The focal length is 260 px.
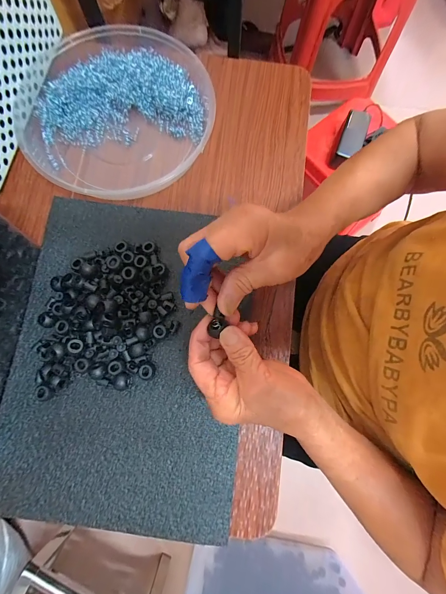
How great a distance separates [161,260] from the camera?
0.30 m

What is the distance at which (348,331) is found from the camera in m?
0.30

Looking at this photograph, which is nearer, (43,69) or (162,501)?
(162,501)

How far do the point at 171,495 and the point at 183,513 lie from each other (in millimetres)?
20

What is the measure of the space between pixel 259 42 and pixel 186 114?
3.340 ft

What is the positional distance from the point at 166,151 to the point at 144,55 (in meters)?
0.13

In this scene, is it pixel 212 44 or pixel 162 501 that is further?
pixel 212 44

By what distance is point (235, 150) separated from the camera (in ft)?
1.14

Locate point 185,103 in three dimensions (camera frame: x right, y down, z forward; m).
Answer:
(-0.048, -0.247, 0.336)

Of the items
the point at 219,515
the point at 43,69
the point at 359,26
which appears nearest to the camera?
the point at 219,515

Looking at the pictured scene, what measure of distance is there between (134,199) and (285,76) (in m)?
0.27

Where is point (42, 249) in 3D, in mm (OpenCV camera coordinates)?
(-209, -55, 306)

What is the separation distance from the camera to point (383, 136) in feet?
0.91

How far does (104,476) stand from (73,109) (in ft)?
1.41

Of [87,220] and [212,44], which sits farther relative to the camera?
[212,44]

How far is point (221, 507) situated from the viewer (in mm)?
258

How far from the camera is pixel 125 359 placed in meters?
0.28

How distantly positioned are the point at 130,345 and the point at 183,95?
1.036 feet

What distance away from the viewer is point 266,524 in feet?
0.87

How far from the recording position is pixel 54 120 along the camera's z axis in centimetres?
33.5

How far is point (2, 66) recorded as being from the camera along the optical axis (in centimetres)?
29.1

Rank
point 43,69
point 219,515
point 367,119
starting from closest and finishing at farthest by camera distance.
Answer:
point 219,515 → point 43,69 → point 367,119

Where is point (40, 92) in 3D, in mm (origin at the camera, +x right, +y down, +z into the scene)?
(-230, -257, 331)
